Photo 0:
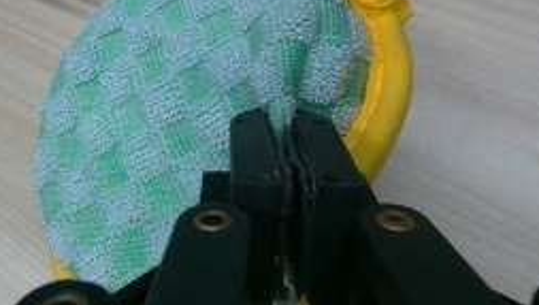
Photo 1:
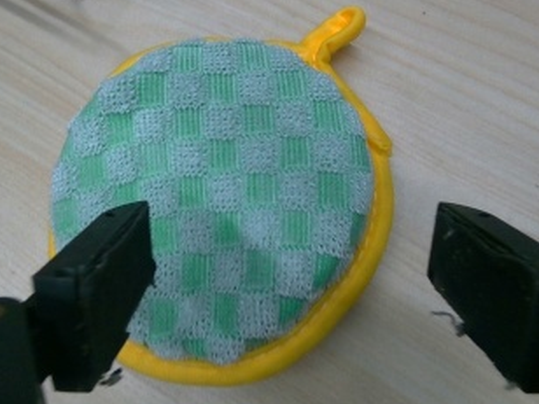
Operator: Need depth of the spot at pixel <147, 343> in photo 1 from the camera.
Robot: 11.2 centimeters.
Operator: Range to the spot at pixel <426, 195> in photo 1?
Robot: 14.4 centimeters.
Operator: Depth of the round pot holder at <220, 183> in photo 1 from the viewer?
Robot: 11.3 centimeters.
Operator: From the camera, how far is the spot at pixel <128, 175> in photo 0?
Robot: 12.1 centimeters.
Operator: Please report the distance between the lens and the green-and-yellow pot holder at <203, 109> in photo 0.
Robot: 11.7 centimeters.
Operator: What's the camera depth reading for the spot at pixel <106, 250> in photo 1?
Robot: 7.0 centimeters.
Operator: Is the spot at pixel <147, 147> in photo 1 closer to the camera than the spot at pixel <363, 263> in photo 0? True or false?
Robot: False.
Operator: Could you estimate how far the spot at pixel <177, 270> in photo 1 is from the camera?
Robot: 11.0 centimeters.
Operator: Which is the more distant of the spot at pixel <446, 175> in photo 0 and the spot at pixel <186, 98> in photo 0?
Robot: The spot at pixel <446, 175> in photo 0.
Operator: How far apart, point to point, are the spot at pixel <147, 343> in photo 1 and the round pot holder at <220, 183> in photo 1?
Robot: 5.3 centimeters.
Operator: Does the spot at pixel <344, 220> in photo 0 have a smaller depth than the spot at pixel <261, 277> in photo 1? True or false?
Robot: True.
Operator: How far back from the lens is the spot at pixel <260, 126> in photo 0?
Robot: 9.7 centimeters.
